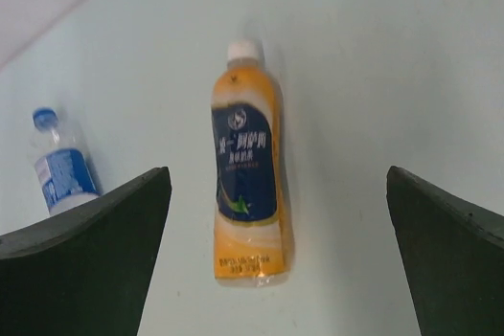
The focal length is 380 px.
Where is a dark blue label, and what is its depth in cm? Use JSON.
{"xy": [242, 134], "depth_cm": 32.0}
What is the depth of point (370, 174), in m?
0.31
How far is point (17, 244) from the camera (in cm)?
7.5
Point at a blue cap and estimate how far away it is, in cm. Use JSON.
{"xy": [44, 118], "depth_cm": 53.7}
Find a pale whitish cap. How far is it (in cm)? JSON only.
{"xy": [242, 49], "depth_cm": 36.3}
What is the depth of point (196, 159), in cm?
41.9
